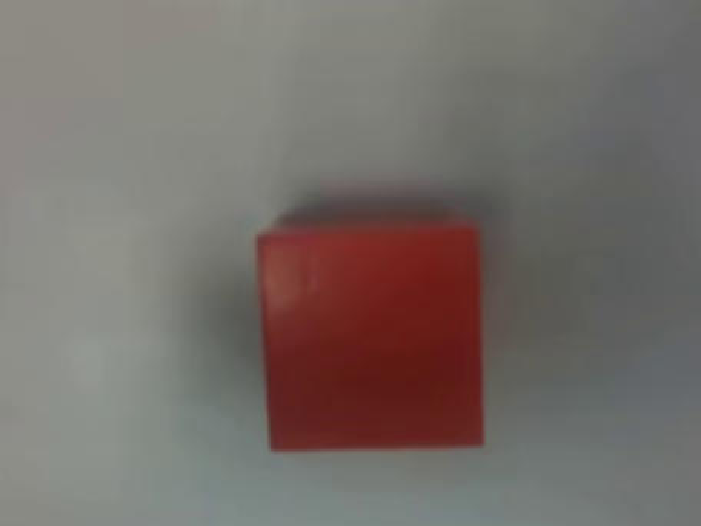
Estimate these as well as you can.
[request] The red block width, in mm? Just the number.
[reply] 41
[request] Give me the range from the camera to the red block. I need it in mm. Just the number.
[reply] 177
